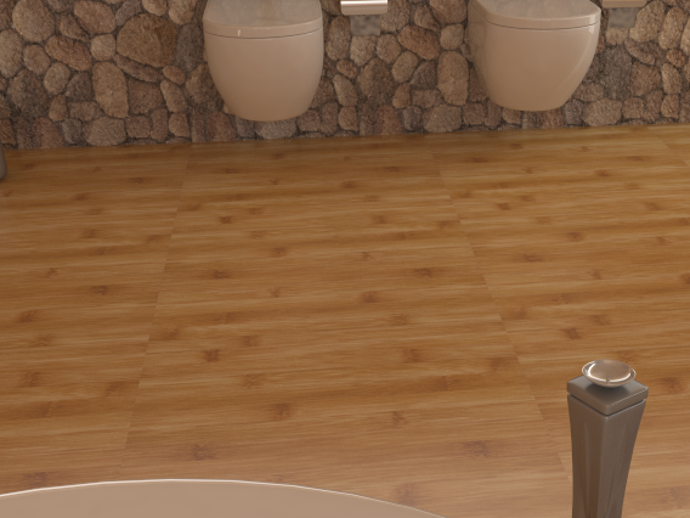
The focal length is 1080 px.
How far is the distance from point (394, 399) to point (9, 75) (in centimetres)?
215

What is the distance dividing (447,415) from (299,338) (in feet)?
1.56

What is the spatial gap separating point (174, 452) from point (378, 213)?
1.31m

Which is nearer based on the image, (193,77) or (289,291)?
(289,291)

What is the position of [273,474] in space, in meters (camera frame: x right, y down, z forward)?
(-0.13, 0.40, 2.02)

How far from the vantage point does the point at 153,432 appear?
2172 mm

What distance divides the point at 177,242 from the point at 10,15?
116 centimetres

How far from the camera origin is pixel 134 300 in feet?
8.97

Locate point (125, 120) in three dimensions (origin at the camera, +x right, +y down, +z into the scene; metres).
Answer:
(-0.76, -0.48, 3.84)

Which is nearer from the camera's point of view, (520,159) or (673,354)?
(673,354)

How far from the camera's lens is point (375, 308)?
265 cm

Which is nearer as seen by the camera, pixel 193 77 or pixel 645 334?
pixel 645 334

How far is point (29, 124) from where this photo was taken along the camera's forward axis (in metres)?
3.83

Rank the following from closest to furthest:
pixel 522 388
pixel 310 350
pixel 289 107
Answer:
pixel 522 388 → pixel 310 350 → pixel 289 107

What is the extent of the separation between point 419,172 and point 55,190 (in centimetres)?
117

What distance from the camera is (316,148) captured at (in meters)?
3.82

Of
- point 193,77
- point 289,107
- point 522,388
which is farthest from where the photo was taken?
point 193,77

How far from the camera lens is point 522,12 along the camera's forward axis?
132 inches

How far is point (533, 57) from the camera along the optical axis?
3339 millimetres

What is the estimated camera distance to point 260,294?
2740mm

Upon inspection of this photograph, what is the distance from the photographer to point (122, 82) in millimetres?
3787

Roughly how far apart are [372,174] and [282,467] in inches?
65.6

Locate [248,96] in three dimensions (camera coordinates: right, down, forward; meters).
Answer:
(-0.30, -0.50, 3.41)
